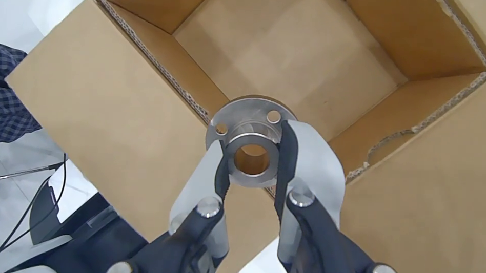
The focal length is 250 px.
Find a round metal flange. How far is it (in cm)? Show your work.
Position in the image: (247, 125)
Opposite edges: (232, 182), (260, 96)
Size in pixels = √((260 - 232)² + (182 - 96)²) = 90 px
Real size ≈ 4.8 cm
Depth = focal length × real size / size in pixels = 250 × 4.8 / 90 = 13.3 cm
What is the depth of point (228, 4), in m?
0.36
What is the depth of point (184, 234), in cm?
8.0
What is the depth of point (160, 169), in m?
0.24
